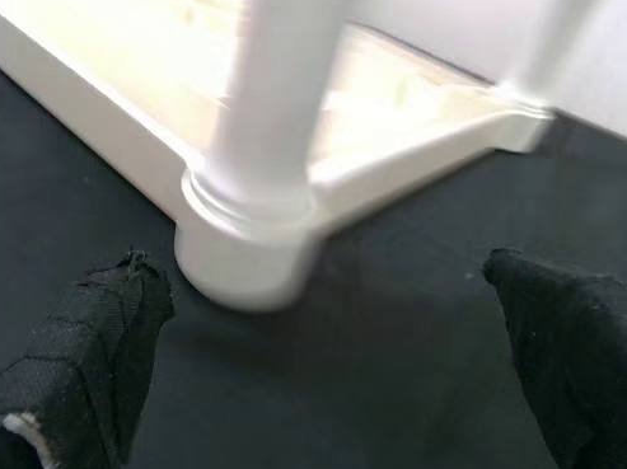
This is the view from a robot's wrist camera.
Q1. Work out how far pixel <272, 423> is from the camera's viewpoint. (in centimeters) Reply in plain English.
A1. Relative to the camera, pixel <272, 423> sits at a depth of 14.7 cm.

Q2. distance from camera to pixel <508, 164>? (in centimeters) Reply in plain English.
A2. Relative to the camera, pixel <508, 164> sits at a depth of 35.9 cm.

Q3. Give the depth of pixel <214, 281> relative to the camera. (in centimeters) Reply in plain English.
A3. From the lens, pixel <214, 281> is about 18.3 cm away.

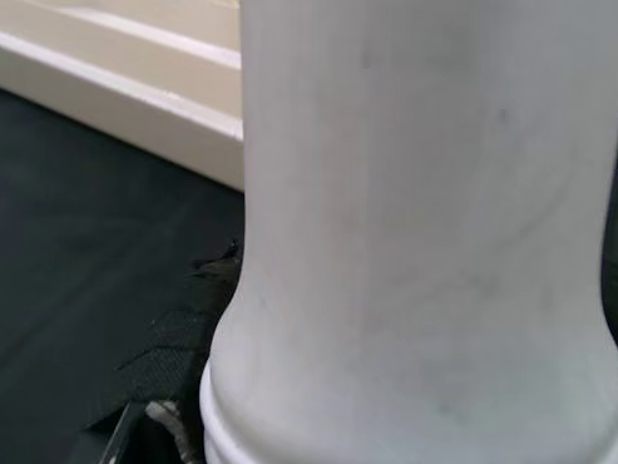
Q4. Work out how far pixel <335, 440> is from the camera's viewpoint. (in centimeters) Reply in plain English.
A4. Relative to the camera, pixel <335, 440> sits at a depth of 5.5 cm.

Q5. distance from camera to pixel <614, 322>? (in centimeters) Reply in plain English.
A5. Relative to the camera, pixel <614, 322> sits at a depth of 6.6 cm.

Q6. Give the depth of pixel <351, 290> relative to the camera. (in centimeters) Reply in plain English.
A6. From the lens, pixel <351, 290> is about 5.5 cm away.

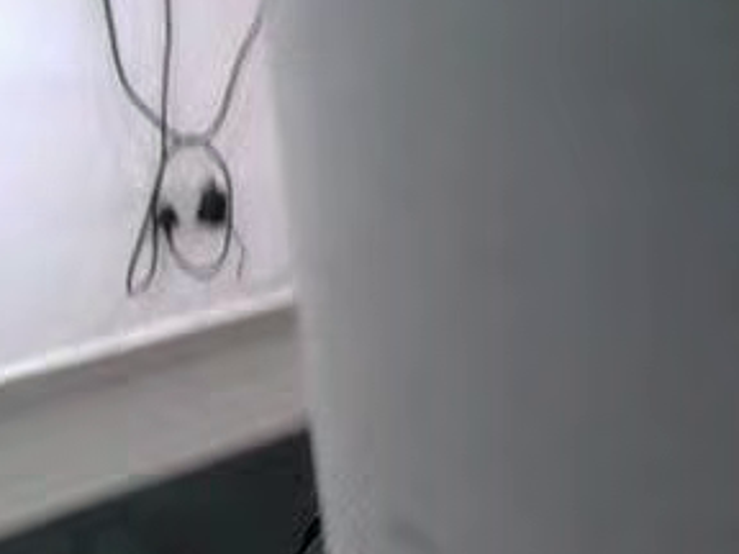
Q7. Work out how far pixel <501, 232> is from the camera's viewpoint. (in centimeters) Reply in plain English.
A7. Relative to the camera, pixel <501, 232> sits at a depth of 4.4 cm.

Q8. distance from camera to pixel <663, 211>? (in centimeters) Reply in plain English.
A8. Relative to the camera, pixel <663, 211> sits at a depth of 4.0 cm.

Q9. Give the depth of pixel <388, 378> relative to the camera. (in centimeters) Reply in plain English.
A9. From the lens, pixel <388, 378> is about 5.1 cm away.

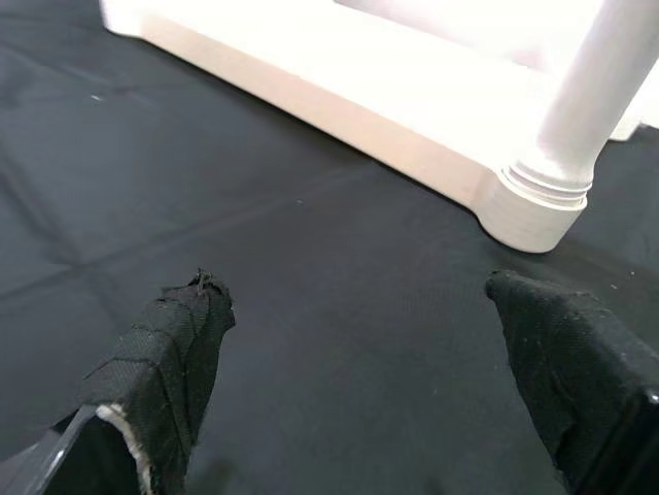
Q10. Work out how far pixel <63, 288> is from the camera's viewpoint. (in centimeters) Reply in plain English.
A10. Relative to the camera, pixel <63, 288> sits at a depth of 16.4 cm.

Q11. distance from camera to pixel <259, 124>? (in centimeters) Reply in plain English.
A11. Relative to the camera, pixel <259, 124> sits at a depth of 30.6 cm.

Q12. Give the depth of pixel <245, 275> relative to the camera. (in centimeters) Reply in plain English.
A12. From the lens, pixel <245, 275> is about 18.6 cm away.

